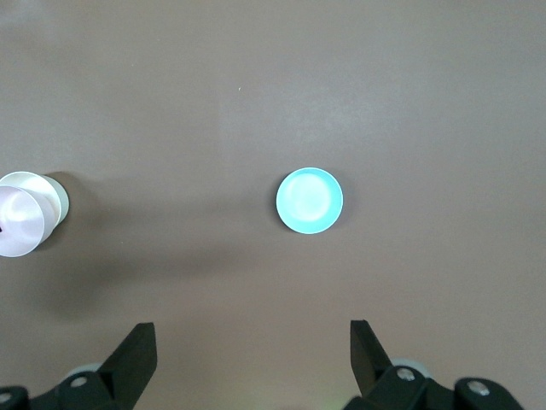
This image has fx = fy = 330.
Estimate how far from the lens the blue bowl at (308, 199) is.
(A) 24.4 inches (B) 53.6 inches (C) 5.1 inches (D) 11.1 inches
A
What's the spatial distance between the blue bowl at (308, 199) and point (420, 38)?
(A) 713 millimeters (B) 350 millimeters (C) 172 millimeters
B
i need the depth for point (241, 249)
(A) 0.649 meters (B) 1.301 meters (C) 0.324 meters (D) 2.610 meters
A
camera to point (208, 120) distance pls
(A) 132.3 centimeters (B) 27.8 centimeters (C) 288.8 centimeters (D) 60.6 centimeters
D
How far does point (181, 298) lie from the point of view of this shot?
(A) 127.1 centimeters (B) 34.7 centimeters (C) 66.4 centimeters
C
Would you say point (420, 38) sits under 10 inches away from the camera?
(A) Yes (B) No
B
